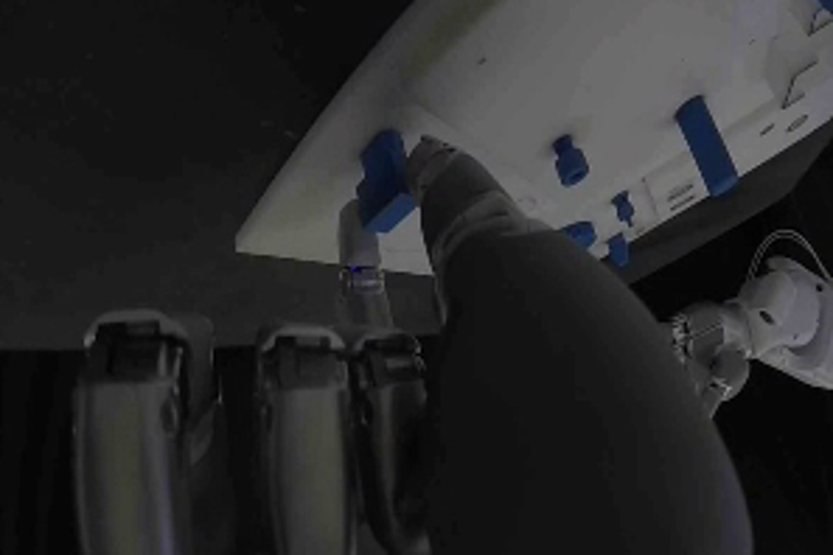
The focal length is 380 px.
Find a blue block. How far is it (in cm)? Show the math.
Position in the image: (716, 163)
Edge pixels: (687, 104), (725, 188)
Apparent size = √((725 − 687)² + (188 − 104)²) = 92 px
Physical size ≈ 3.7 cm
Depth = focal length × physical size ÷ apparent size = 380 × 3.7 ÷ 92 = 15.3 cm
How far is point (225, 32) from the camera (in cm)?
8.7
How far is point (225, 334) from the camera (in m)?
0.26
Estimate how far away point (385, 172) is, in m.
0.13
